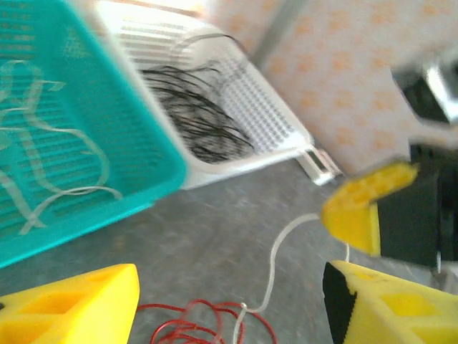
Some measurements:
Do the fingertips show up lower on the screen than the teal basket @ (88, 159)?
yes
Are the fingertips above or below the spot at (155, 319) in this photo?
above
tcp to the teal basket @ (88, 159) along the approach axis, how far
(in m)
0.271m
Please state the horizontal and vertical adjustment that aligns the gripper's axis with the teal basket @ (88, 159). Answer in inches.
left 7.4in and down 2.9in
